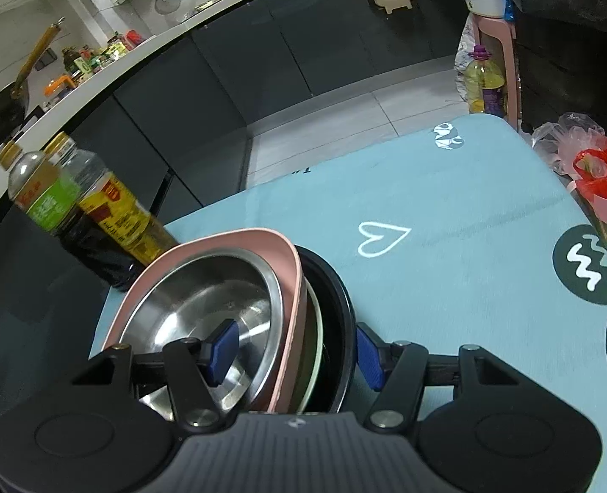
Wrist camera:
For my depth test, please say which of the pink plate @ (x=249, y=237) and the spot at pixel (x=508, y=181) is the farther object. the spot at pixel (x=508, y=181)
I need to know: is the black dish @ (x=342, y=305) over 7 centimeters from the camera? yes
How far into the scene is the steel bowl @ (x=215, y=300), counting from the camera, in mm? Roughly 185 millimeters from the viewpoint.
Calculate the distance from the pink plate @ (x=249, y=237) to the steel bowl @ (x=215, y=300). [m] Somewhere around 0.046 meters.
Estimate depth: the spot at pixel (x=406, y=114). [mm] The spot at pixel (x=406, y=114) sits about 1293 millimeters away.
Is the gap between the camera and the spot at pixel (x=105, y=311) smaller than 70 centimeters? yes
